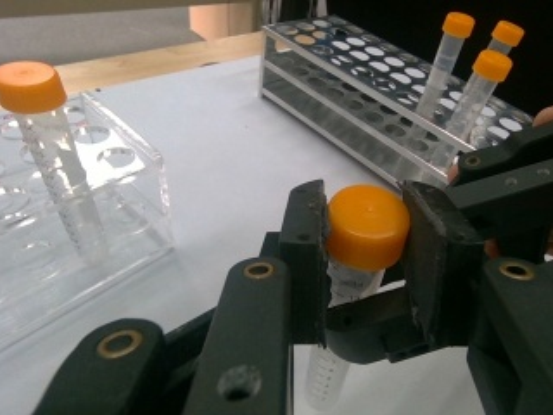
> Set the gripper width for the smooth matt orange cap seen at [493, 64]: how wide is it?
2 cm
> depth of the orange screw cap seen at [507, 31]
28 cm
